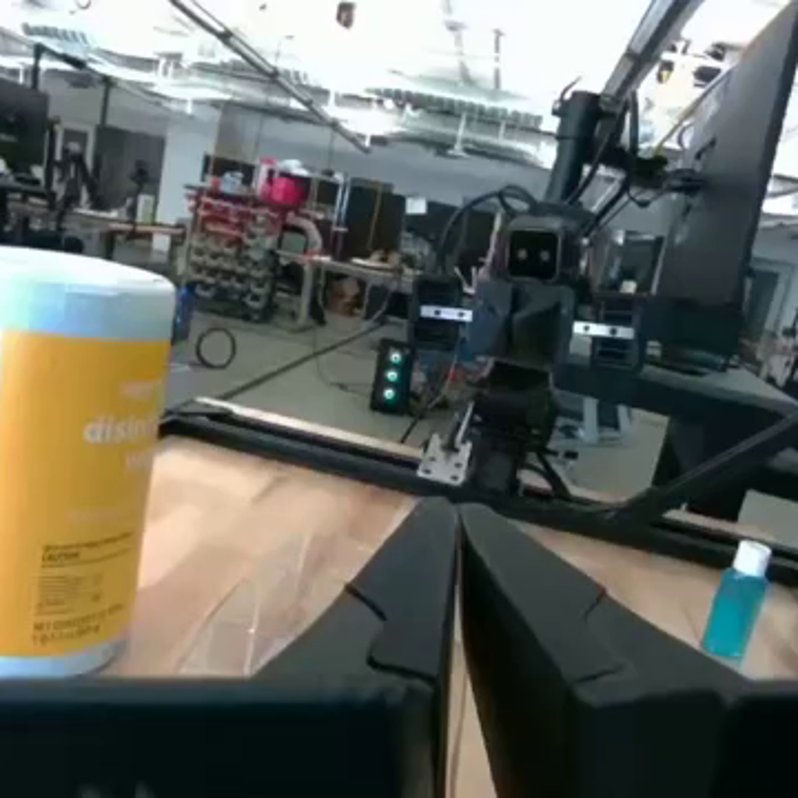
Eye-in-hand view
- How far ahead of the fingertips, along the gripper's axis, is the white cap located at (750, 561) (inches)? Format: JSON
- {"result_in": 11.6}
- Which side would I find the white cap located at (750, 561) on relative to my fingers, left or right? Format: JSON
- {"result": "right"}
